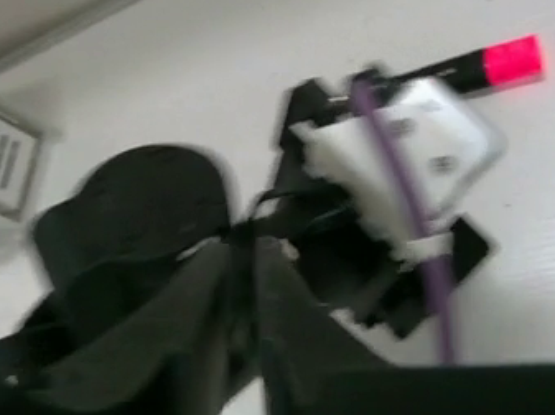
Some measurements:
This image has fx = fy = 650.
Question: Quick sanity check: is the pink cap near 513,61 closer than 50cm to the end effector tips? (Y/N)
Answer: Y

